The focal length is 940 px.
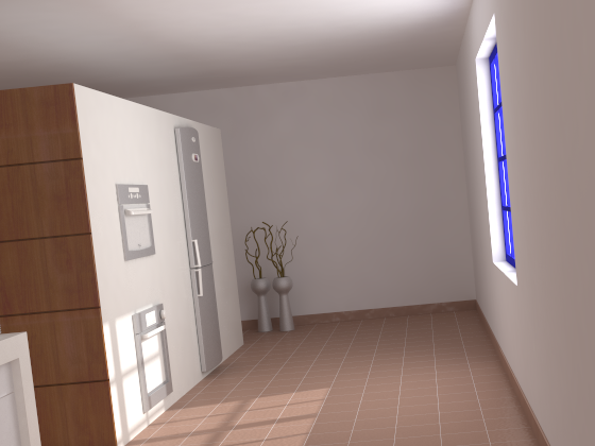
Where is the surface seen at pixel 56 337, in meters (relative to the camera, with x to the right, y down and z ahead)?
(-1.29, 0.62, 5.23)

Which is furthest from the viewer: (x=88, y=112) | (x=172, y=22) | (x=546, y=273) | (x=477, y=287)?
(x=477, y=287)

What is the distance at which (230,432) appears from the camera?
17.6 feet

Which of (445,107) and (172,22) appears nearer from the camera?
(172,22)

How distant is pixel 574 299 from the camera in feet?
9.72

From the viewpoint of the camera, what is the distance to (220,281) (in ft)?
26.7

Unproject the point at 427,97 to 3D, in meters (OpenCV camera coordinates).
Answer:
(1.33, -1.28, 9.58)

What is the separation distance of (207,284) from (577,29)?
5.20 m

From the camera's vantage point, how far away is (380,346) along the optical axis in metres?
7.82

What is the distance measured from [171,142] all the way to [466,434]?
3.38m

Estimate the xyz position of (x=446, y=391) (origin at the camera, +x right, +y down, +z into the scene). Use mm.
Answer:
(929, 1051, 5785)

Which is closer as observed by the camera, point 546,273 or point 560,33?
point 560,33

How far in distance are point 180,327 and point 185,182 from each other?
1.13m

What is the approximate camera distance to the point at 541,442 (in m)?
4.25

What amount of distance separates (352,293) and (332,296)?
213mm

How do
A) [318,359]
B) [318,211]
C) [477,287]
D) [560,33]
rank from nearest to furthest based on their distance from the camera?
[560,33] → [318,359] → [477,287] → [318,211]

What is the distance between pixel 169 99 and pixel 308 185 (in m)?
1.68

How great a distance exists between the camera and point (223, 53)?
25.2ft

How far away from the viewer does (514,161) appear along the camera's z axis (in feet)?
14.7

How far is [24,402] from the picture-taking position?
4.24m

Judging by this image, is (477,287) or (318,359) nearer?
(318,359)

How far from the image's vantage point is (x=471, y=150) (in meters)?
8.09

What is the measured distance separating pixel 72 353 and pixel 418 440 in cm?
193
